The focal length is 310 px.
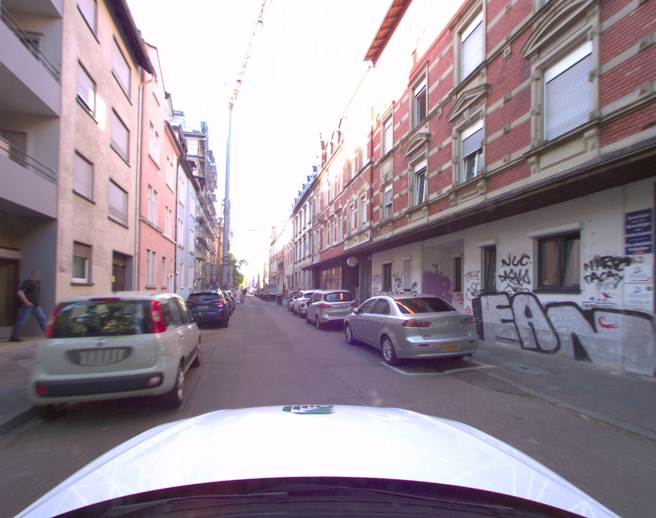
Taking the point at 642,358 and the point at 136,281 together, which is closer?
the point at 642,358

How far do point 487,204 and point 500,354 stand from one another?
11.5 feet

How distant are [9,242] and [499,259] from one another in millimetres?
13036

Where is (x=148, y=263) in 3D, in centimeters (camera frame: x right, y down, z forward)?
(-973, 23, 1624)

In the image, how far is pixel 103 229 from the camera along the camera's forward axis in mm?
11086

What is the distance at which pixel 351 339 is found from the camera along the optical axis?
905 cm

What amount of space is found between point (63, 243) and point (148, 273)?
26.6 feet

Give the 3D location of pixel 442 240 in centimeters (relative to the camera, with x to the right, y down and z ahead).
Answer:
(405, -60, 1176)

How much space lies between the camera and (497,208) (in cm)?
813

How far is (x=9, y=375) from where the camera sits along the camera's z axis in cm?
459

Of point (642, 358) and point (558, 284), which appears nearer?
point (642, 358)

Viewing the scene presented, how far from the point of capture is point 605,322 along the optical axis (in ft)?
21.3

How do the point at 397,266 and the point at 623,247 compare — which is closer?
the point at 623,247

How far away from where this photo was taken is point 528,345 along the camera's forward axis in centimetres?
799

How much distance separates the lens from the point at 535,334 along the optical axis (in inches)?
308

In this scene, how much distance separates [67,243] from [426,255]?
12294 millimetres

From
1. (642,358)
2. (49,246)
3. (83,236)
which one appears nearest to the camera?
(642,358)

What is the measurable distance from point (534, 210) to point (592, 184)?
1.74m

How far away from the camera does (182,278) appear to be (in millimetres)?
25886

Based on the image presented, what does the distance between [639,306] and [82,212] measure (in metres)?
14.0

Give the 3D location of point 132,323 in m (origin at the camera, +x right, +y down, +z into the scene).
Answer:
(-2.33, 0.76, 3.51)

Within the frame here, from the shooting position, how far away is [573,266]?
303 inches

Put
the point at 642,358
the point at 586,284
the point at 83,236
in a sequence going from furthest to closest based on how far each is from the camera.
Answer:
the point at 83,236 → the point at 586,284 → the point at 642,358
